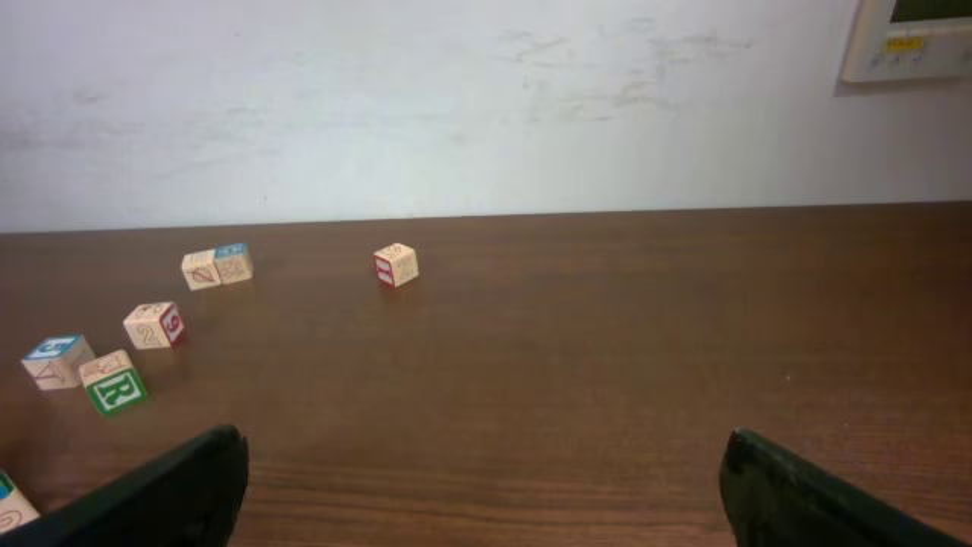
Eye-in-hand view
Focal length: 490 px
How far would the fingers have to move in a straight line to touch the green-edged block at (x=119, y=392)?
38.1cm
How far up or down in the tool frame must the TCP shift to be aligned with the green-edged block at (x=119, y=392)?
down by 16.0cm
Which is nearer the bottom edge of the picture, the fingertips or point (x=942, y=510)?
point (x=942, y=510)
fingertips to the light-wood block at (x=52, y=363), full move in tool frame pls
left by 33.3cm, then down by 15.0cm, then forward by 23.9cm
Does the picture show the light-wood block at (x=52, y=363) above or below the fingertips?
above
